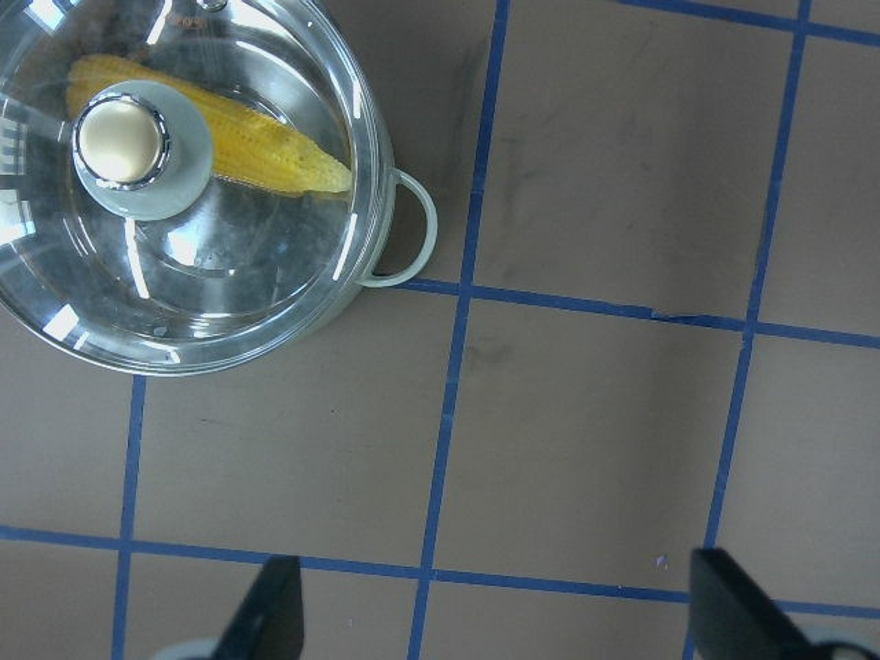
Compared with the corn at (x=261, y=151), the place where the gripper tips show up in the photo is lower.
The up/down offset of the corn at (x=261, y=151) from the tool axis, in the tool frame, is 0.146 meters up.
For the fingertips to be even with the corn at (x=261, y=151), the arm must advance 0.248 meters.
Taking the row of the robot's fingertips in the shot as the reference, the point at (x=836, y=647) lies below it.
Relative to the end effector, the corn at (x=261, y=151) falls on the left.
